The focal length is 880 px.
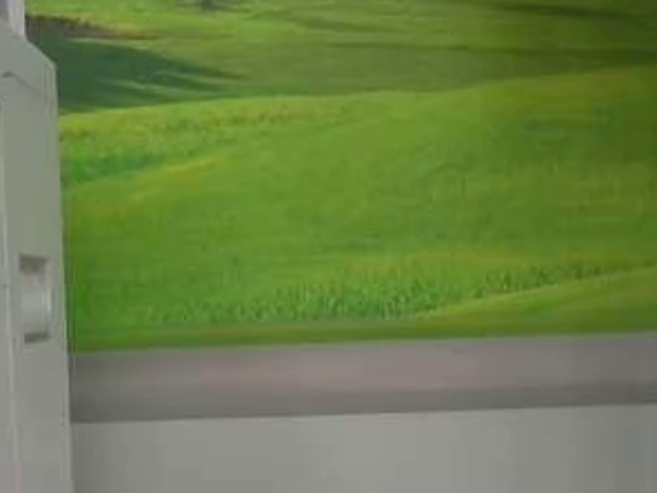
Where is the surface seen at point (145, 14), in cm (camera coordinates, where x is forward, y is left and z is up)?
(103.5, 21.2, 26.4)

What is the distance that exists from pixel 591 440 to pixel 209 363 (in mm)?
454

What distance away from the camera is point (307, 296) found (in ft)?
3.341

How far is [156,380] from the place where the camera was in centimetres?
101.6

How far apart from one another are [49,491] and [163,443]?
0.275 metres

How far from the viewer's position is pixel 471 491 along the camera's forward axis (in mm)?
1008

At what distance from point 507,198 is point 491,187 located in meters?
0.022

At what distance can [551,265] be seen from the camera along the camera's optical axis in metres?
1.017

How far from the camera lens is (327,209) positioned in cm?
102.2

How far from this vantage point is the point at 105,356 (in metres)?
1.018

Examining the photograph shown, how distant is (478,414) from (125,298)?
0.433 meters

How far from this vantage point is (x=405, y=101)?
1.027 meters

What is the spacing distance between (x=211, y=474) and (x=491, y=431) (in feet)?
1.089

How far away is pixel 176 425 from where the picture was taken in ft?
3.326

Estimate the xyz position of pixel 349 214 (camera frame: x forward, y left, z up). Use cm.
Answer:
(102.2, -2.3, 3.4)

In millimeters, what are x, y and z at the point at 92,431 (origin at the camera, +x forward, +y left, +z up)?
(1015, 280, -220)

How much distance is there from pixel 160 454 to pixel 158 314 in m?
0.165

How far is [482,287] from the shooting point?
1017 millimetres
